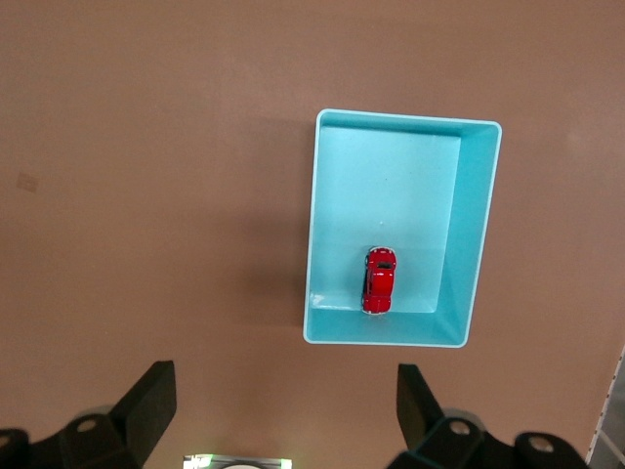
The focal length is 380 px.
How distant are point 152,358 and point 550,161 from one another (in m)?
0.73

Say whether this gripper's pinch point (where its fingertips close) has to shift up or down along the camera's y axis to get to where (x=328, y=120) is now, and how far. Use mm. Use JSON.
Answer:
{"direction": "up", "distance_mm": 223}

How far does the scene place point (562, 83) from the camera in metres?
0.57

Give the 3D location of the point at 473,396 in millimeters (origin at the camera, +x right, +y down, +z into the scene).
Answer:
(287, 291, 681)

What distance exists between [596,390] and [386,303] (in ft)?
1.47

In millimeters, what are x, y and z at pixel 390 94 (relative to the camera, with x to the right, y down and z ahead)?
(113, -212, 564)

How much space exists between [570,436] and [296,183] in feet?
2.29

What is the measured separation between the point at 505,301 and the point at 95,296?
685 mm

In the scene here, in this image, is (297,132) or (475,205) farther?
(297,132)

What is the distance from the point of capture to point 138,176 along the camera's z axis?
0.57 meters

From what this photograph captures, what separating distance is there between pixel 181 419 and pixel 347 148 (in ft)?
1.81

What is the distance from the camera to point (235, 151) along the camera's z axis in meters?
0.57

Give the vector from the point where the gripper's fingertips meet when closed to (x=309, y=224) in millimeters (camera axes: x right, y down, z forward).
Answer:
(1, -78, 438)

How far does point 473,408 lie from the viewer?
2.251ft

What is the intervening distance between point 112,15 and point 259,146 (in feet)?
0.88

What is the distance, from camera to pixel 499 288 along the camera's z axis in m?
0.64

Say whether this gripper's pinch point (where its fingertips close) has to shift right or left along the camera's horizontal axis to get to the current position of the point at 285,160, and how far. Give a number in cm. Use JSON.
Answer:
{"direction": "left", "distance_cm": 3.4}

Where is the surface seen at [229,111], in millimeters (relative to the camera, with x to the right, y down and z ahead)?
(-128, -184, 560)

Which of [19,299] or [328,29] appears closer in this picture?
[328,29]

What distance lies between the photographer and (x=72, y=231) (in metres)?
0.59

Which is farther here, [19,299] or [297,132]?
[19,299]

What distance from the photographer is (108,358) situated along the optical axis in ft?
2.09

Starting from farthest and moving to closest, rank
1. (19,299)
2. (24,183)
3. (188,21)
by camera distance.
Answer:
(19,299) → (24,183) → (188,21)

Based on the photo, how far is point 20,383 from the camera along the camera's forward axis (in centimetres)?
63.9

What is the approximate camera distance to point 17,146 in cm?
55.7

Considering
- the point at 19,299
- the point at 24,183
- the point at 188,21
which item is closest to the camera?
the point at 188,21

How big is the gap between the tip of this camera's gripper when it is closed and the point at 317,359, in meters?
0.51
